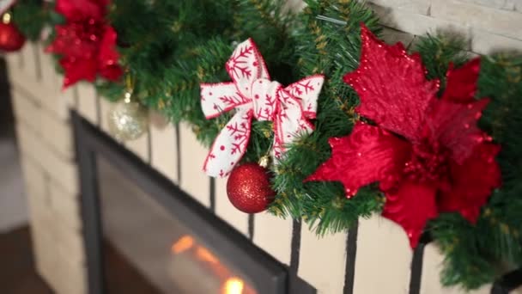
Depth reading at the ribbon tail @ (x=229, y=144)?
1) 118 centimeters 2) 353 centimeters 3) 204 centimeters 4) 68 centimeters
1)
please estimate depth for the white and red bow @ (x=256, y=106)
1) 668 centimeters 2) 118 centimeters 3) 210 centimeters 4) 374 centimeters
2)
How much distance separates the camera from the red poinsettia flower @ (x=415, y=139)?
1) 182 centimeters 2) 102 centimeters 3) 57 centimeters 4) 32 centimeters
2)
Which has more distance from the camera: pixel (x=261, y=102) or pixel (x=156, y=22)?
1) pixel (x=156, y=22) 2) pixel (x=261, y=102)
1)
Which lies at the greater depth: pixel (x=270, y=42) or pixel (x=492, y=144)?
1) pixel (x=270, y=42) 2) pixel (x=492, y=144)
1)
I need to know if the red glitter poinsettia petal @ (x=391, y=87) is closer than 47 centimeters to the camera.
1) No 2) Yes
1)
